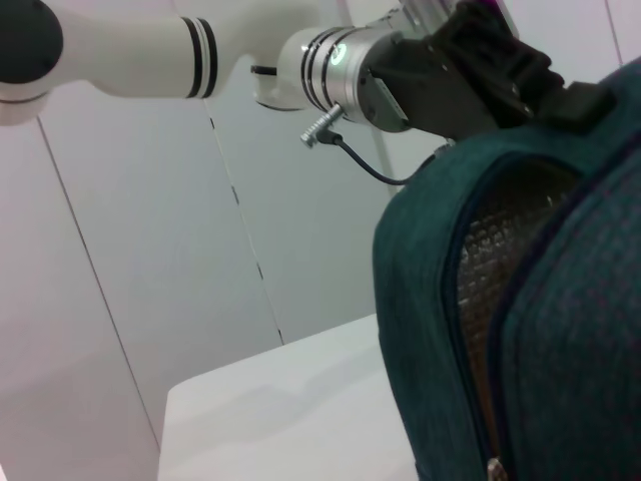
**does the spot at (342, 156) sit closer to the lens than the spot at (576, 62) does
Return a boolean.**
false

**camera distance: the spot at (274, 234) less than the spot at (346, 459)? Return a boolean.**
false

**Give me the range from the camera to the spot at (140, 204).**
4.3 ft

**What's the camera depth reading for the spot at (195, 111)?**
4.3 ft

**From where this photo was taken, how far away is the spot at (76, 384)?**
4.4 ft

